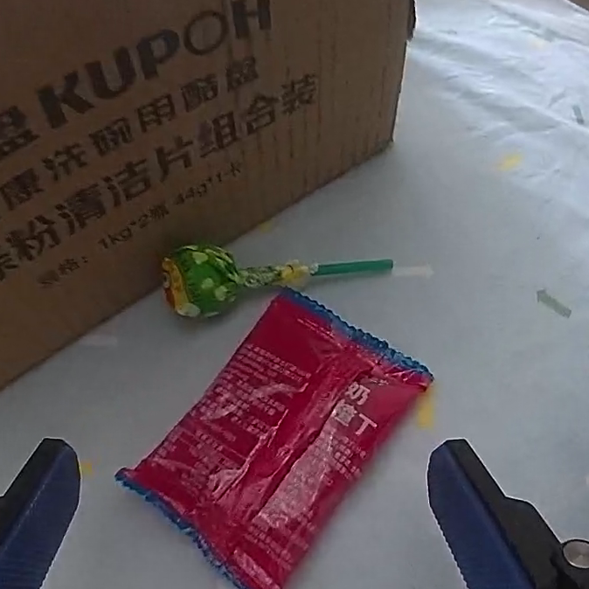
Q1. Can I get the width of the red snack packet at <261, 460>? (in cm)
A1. 4.8 centimeters.

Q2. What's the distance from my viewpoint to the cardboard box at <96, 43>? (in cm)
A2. 10.7 centimeters.

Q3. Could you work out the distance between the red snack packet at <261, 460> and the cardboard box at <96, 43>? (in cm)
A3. 10.9 centimeters.

